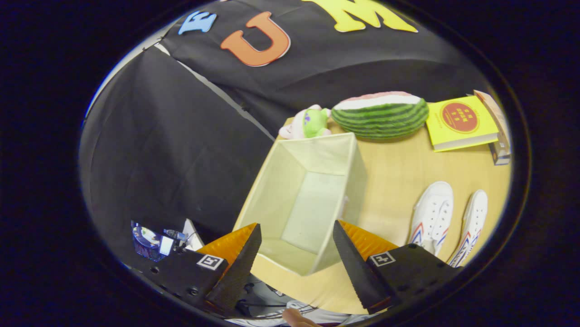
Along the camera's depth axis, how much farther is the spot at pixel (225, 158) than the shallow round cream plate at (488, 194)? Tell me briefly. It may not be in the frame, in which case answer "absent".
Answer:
absent
Point to the open storage box, then give the depth in inches. It may not be in the frame, in which case answer "absent".
Answer:
(308, 200), 15.2 in
Estimate how far from the lens the spot at pixel (232, 215) is. Tell me briefly.
Answer:
Maybe 38.1 in.
